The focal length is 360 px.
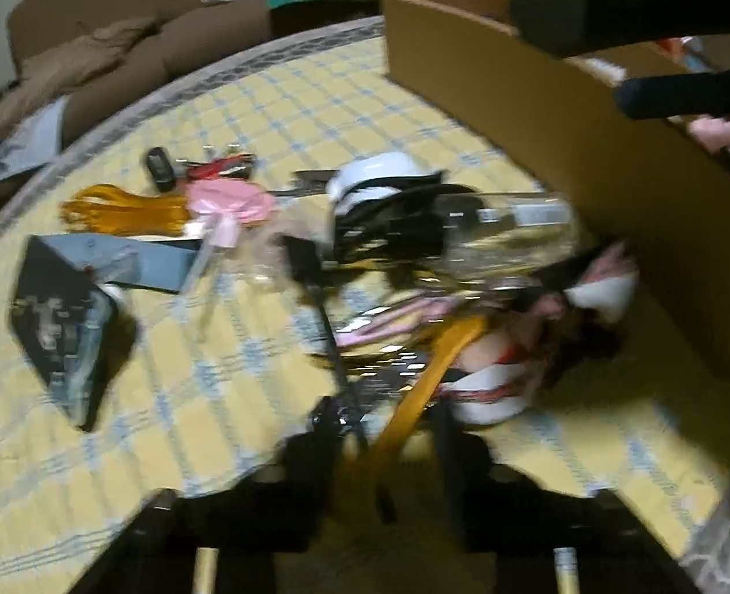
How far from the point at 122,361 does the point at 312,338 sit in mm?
110

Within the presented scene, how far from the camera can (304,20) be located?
2.406 feet

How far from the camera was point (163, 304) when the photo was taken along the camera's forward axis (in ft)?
0.574

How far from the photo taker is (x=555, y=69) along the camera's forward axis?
14.3cm

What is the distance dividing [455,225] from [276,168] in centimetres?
14.5

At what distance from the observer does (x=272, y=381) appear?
14.9 cm

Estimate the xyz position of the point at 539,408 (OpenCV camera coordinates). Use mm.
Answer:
(74, 47, 133)

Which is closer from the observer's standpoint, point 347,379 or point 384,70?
point 347,379

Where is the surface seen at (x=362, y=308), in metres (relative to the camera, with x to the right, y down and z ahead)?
(-0.001, 0.005, 0.166)

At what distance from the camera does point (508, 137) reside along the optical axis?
0.211 metres

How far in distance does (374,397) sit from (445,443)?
5.2 centimetres

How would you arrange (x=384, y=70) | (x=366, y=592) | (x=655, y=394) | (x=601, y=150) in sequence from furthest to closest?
(x=384, y=70), (x=601, y=150), (x=655, y=394), (x=366, y=592)

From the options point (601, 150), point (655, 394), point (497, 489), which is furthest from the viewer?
point (601, 150)

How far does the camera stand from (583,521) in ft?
0.183

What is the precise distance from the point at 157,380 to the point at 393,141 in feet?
0.701

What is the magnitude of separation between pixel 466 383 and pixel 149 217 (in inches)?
8.06

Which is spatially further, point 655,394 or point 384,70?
point 384,70

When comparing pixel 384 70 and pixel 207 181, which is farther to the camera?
pixel 384 70

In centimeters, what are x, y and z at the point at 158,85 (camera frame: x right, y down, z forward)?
(-52.7, -54.0, 67.2)

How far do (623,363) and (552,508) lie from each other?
115mm

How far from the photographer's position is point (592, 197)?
172 mm

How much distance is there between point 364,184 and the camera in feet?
0.550

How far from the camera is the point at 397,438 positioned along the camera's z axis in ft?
0.391
